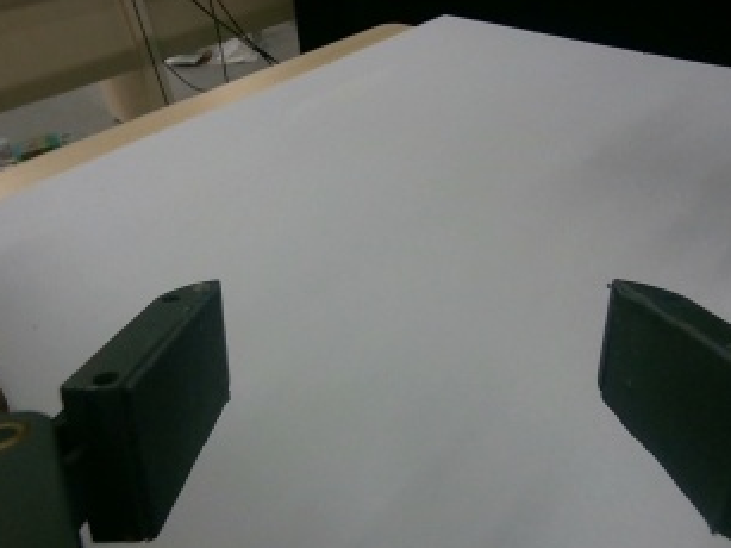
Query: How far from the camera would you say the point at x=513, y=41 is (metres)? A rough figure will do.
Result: about 0.55 metres
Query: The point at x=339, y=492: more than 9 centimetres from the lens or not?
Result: yep
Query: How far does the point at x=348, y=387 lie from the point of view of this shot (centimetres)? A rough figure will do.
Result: about 23 centimetres
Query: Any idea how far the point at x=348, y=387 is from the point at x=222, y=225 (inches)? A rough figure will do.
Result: about 6 inches
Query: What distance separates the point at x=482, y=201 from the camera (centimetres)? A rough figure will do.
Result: about 34 centimetres
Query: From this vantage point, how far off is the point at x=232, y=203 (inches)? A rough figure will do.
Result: about 14 inches
